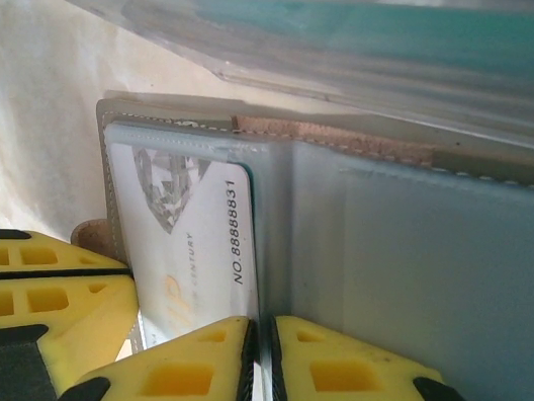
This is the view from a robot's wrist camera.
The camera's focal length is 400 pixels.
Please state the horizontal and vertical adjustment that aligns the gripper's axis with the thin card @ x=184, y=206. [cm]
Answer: 1.9 left and 2.6 up
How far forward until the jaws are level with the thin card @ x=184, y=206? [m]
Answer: 0.015
